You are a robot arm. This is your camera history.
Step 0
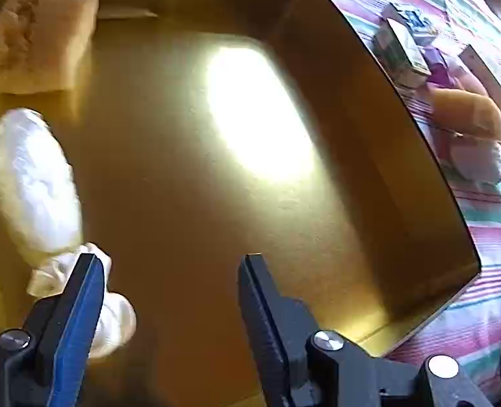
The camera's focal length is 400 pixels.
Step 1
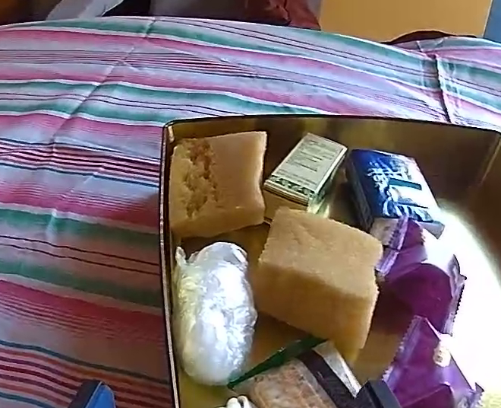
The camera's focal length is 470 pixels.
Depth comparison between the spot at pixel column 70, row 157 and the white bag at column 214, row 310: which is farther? the spot at pixel column 70, row 157
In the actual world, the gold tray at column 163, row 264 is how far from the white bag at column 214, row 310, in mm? 32 mm
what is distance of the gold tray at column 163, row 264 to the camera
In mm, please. 206 mm
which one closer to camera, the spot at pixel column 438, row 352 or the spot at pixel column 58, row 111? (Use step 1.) the spot at pixel column 438, row 352
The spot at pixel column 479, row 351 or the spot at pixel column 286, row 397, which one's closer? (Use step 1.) the spot at pixel column 286, row 397
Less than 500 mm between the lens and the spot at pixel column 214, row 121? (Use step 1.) yes
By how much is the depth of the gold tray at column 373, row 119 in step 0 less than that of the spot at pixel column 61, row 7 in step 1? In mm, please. 366 mm
